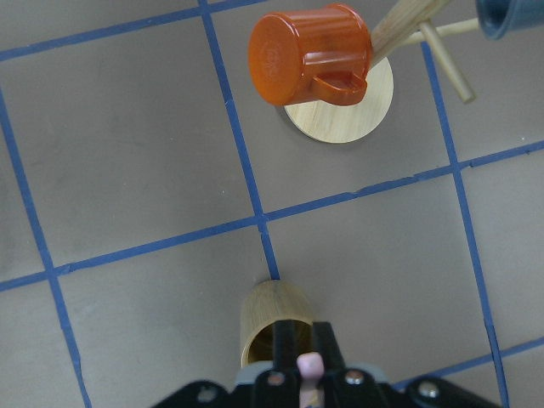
**Find out if point <18, 93> is farther than 950 millimeters from the camera
True or false?**
False

**What is the depth value of point <485, 324>? A rough figure will do. Tell me briefly.**
Roughly 478 millimeters from the viewpoint.

**From point <507, 59>, how far is point <412, 134>? A rough figure will do. Tell me briefly.**
146 millimeters

**210 millimeters: is point <354, 270> farther than that from the camera? True or false?**
True

**Point <354, 270> from point <393, 257>, distance? A rough figure will do. Tell me briefly.**
Roughly 48 millimeters in a straight line.

**What's the z-distance of point <393, 257> from the camera? A rough figure will do. Tell me briefly.**
463 millimeters.

**Distance from point <311, 116> to point <18, 93>? A rough figure will do. Tell me briefly.**
They're about 316 millimeters apart.

